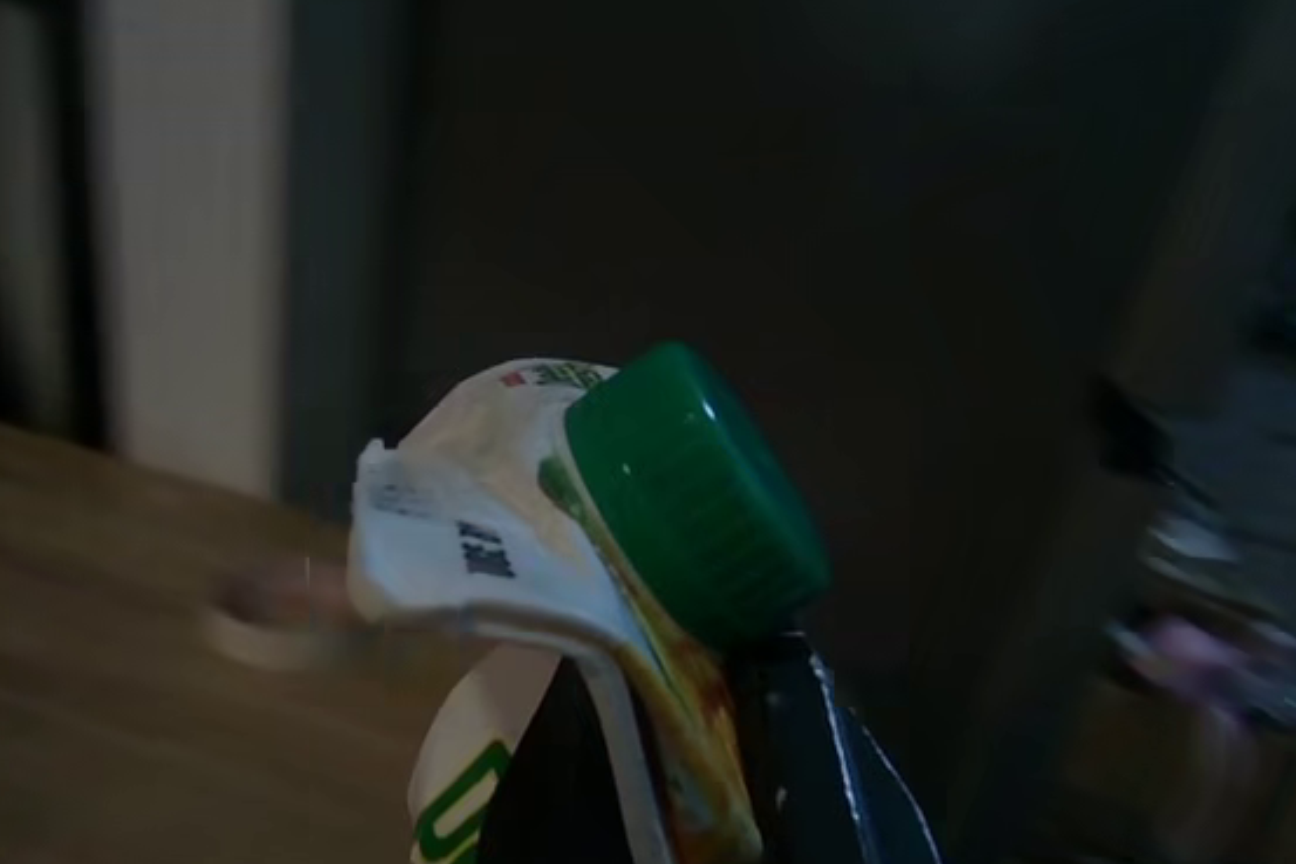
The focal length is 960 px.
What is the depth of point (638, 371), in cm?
8.4
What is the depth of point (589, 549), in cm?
7.5
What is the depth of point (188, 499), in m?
0.811
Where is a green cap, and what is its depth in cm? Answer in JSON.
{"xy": [694, 497], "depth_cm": 7.7}
